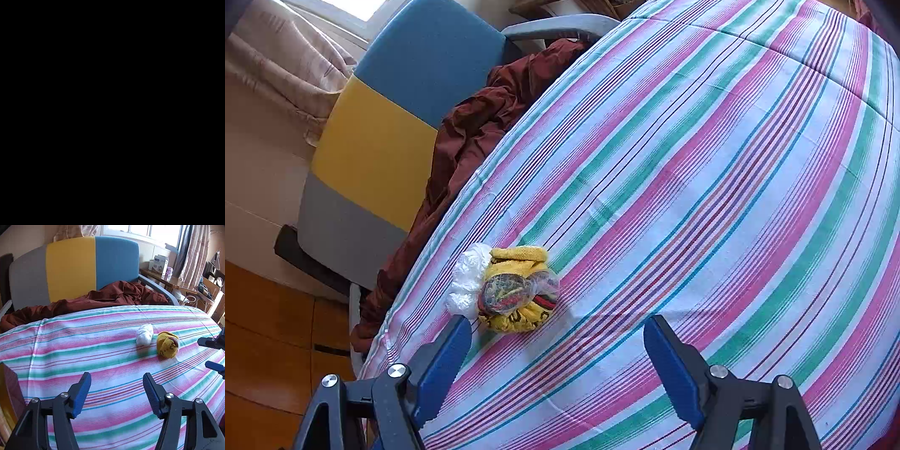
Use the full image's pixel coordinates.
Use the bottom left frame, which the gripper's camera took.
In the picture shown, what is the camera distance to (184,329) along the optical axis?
0.333 metres

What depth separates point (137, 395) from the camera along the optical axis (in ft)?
0.571

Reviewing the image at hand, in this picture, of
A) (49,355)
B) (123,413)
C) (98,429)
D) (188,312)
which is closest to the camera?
(98,429)

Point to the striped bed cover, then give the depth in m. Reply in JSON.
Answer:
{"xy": [100, 349], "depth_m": 0.241}

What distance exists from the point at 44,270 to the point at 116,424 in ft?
3.053

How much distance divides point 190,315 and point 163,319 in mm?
216

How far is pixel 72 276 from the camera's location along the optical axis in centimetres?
66.0

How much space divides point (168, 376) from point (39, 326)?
0.385 m

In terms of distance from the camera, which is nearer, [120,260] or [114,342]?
[114,342]

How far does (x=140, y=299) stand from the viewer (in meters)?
0.560

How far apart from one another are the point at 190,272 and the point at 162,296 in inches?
44.20

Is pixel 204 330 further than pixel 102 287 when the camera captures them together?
No

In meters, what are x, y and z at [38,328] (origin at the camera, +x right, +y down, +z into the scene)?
(-0.231, -0.032, 0.274)

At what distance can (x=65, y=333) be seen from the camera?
268 mm

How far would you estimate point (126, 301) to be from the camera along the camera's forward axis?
491 mm

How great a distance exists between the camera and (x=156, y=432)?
0.118 m

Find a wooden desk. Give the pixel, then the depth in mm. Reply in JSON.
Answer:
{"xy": [167, 280], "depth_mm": 783}

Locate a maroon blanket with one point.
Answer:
(86,299)

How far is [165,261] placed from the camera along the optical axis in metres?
0.806

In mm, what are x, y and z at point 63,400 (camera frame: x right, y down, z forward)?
(-37, 46, 63)
